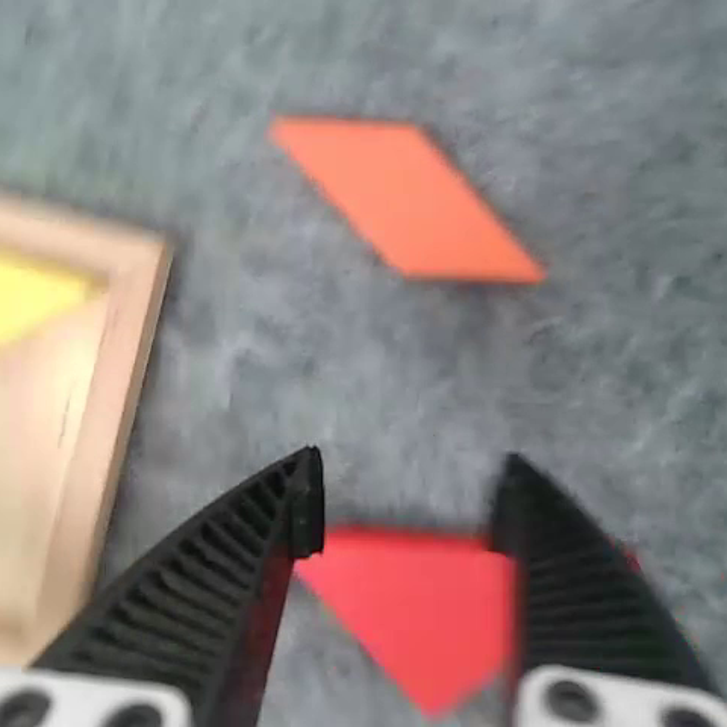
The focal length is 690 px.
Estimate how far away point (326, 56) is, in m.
0.170
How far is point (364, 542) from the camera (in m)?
0.174
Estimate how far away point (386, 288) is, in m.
0.174
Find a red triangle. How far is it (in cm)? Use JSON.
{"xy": [414, 606], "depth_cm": 17.5}
